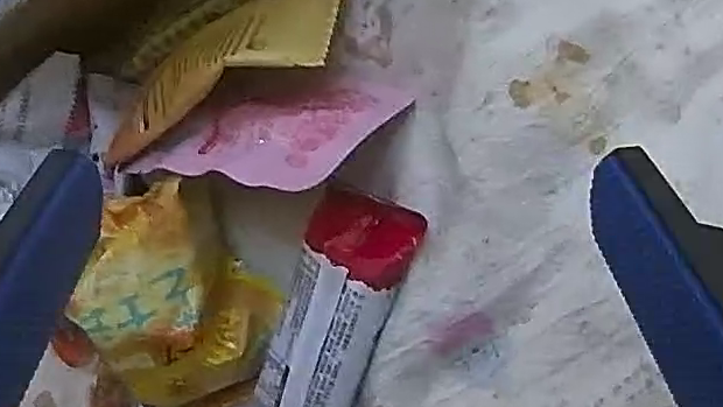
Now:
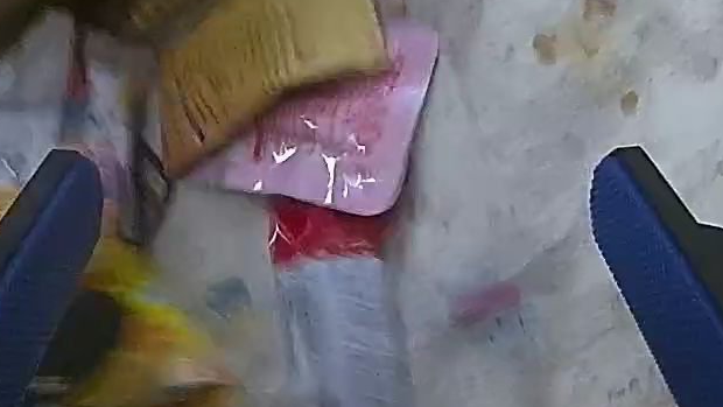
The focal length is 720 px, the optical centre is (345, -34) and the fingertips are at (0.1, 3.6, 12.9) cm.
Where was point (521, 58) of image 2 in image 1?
[498, 103]
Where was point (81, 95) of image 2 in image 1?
[82, 131]
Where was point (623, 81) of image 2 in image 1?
[593, 124]
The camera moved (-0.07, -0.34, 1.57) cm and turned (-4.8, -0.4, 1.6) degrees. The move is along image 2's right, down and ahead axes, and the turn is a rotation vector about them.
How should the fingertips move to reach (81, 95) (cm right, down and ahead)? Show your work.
In image 1: (82, 131)
Lens distortion: too large to triangulate
Depth ≈ 26.6 cm
Right of the camera ≈ -10.4 cm
Down from the camera ≈ 5.0 cm
Offset = (right, down, depth) - fingertips = (-10.4, 5.0, 26.6) - (0.1, 3.6, 12.9) = (-10.5, 1.4, 13.7) cm
Would closing now pinch that exact spot? no
